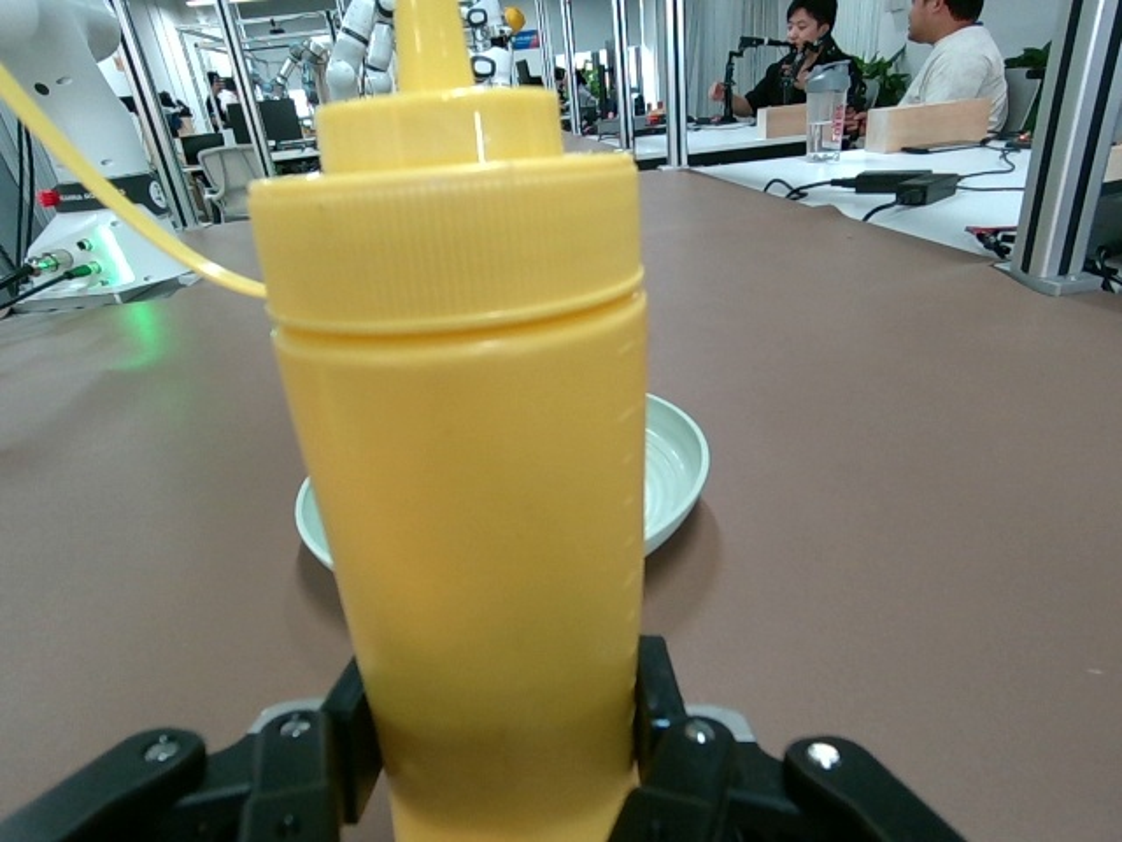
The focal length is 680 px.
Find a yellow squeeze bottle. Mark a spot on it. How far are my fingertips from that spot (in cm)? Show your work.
Where the fingertips would meet: pixel (520, 671), depth ~ 16.4 cm
Yellow squeeze bottle: pixel (458, 314), depth ~ 7.5 cm
Forward = object depth - fingertip depth = 7.5 - 16.4 = -8.9 cm
Right of the fingertips ~ -0.1 cm
Down from the fingertips ~ -7.2 cm
Distance = sqrt(forward**2 + right**2 + down**2) = sqrt((-8.9)**2 + (-0.1)**2 + (-7.2)**2) = 11.4 cm
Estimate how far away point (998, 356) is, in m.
0.451
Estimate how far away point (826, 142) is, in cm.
149.9
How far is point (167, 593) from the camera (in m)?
0.308
